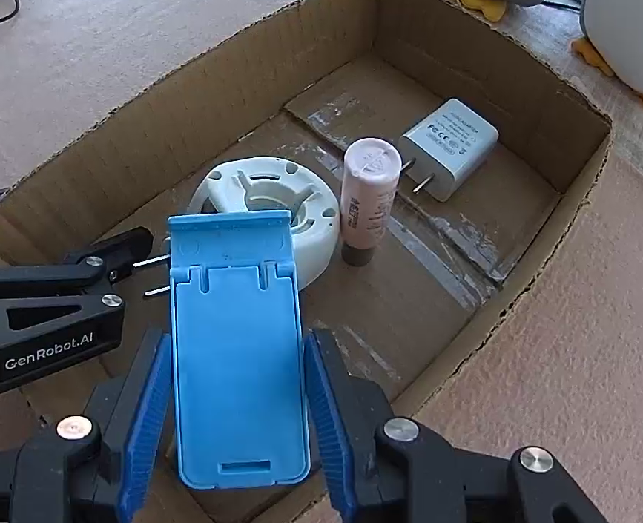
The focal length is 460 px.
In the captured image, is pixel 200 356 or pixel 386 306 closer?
pixel 200 356

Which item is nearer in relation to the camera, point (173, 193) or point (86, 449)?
point (86, 449)

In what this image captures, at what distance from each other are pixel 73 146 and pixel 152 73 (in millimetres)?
130

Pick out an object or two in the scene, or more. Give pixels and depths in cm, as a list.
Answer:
- pink tube [368, 199]: 16.1 cm
- cardboard box [161, 87]: 18.7 cm
- blue phone stand [239, 362]: 11.8 cm
- white plug adapter [451, 146]: 21.3 cm

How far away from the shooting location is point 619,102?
0.29m

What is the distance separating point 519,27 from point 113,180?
12.94 inches

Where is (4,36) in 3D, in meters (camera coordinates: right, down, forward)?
(-0.277, -0.201, 0.301)

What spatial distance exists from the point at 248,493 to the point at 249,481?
72 millimetres

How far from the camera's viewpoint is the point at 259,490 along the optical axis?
0.17 m

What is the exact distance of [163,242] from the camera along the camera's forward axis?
211mm

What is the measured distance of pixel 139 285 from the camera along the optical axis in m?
0.21

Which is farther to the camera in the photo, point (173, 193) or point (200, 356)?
point (173, 193)

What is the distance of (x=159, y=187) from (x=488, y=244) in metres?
0.17

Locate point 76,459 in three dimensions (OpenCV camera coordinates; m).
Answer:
(-0.040, 0.035, 0.065)

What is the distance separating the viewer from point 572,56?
12.08 inches

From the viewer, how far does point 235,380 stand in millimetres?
116

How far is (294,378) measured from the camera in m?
0.12

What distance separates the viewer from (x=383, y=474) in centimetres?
7.5
